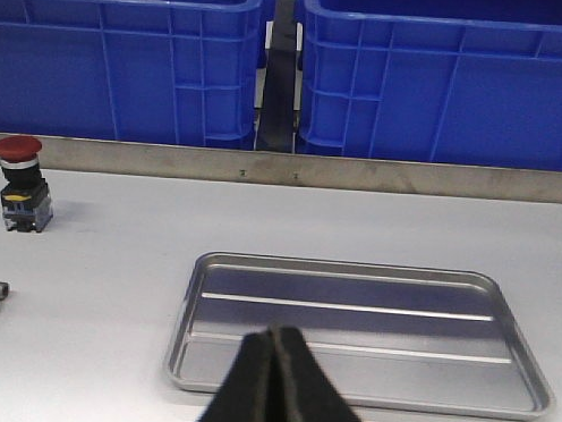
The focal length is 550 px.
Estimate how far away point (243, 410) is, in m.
0.083
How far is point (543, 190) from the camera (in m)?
0.553
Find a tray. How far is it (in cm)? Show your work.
Position in the image: (406, 339)
Edge pixels: (181, 318), (528, 349)
Size in pixels = sqrt((528 - 181)^2 + (349 - 318)^2) = 348 px
Physical size ≈ 23.2 cm
Distance from the camera = focal length * physical size / size in pixels = 550 * 23.2 / 348 = 36.7 cm
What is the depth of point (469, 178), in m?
0.552
